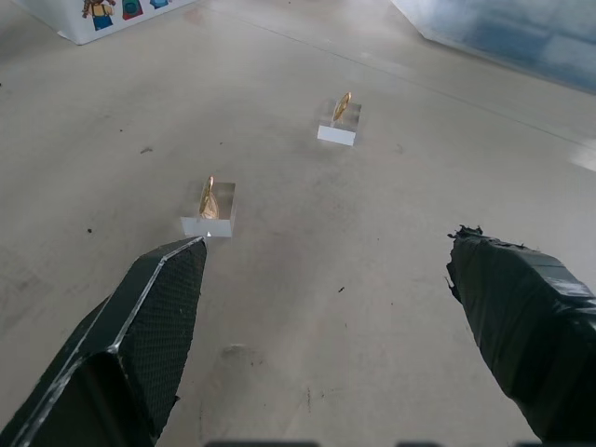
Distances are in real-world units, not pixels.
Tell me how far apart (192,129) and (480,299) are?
0.24 metres

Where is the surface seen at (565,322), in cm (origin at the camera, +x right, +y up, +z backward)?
(4.7, -1.8, -6.3)

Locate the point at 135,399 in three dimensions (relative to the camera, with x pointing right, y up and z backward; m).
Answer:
(-0.027, -0.031, -0.063)

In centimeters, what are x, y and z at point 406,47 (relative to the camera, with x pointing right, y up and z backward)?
(12.4, 18.9, -39.6)

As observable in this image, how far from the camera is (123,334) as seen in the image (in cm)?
6.0

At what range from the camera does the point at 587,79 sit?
1.099ft

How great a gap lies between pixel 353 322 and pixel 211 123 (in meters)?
0.18

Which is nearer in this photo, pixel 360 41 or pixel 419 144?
pixel 419 144

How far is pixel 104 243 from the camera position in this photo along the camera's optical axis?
209 millimetres

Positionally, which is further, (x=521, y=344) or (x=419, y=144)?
(x=419, y=144)

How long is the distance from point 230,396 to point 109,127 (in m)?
0.21

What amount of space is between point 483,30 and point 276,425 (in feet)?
1.25

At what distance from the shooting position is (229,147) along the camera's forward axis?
0.886ft

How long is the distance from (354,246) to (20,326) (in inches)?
7.11

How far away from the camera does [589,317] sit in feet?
0.20

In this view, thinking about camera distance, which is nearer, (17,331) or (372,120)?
(17,331)

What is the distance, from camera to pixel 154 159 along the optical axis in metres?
0.25

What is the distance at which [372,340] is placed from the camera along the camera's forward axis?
0.619ft

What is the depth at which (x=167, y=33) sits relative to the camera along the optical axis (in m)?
0.37

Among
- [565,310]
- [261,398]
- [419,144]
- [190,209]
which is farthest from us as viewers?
[419,144]

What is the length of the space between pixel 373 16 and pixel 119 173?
35.2 cm

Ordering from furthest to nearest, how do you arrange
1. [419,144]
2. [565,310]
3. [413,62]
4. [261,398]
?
[413,62]
[419,144]
[261,398]
[565,310]

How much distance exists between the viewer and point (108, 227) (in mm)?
216
